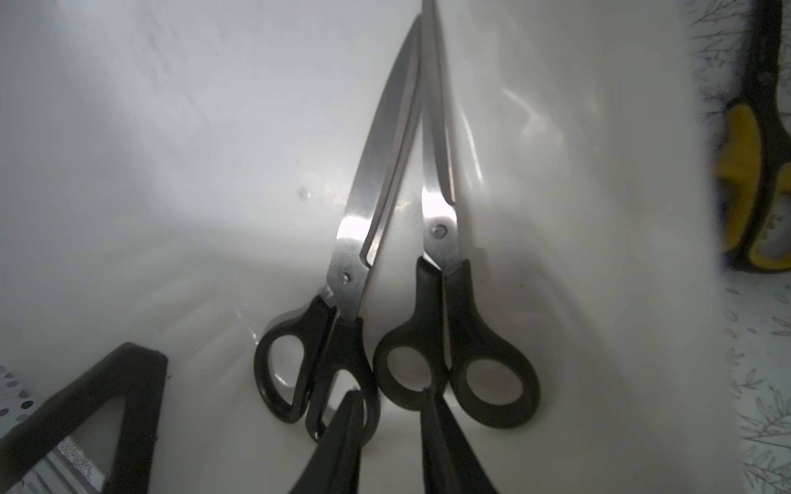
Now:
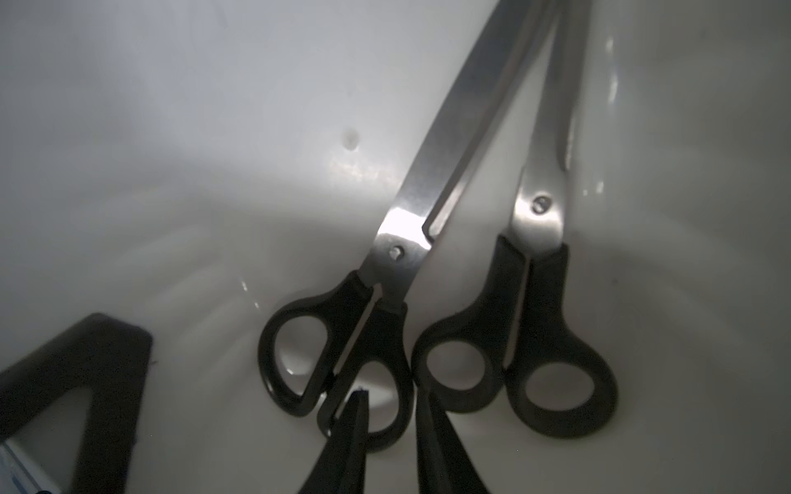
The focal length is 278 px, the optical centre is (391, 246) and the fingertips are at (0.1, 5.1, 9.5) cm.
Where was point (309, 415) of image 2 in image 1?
[299, 421]
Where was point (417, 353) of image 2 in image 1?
[376, 360]
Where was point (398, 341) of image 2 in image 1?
[359, 351]
